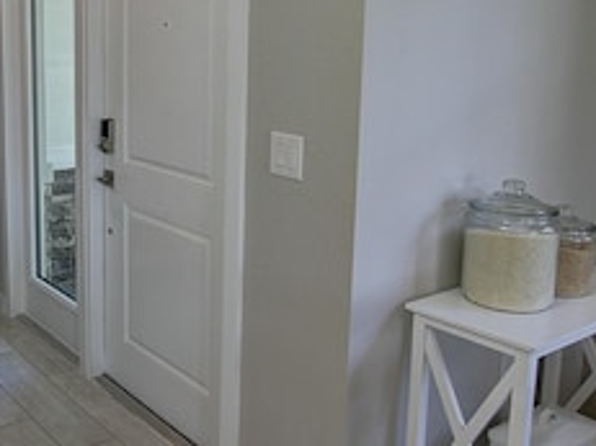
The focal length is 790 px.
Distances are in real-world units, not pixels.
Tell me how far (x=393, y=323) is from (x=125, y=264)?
1.24 m

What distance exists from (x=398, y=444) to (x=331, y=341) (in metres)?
0.40

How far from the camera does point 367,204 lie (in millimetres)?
2065

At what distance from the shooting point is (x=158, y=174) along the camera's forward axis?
2.77 metres

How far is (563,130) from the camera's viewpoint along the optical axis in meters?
2.65

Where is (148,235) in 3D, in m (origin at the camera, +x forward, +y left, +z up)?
(2.90, 0.56, -0.05)

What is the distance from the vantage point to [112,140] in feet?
9.76

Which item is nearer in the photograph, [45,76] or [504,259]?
[504,259]

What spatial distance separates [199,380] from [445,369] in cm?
93

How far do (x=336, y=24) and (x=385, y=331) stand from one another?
0.81 metres

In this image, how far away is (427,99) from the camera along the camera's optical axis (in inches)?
84.4

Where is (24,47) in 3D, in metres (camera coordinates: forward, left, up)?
(3.52, 1.28, 0.83)

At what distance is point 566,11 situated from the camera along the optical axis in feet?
8.28

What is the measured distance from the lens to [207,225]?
103 inches

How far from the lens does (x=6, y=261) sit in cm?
380

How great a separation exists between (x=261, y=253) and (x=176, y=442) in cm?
94

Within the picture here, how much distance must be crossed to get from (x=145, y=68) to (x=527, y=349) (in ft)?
5.00

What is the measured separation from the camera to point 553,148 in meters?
2.62

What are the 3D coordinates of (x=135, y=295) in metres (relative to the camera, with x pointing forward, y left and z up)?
(3.04, 0.64, -0.28)

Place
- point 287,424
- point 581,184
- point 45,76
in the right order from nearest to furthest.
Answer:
point 287,424 < point 581,184 < point 45,76

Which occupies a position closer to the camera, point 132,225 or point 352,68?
point 352,68

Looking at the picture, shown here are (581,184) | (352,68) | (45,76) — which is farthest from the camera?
(45,76)

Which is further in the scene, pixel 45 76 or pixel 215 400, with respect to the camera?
pixel 45 76
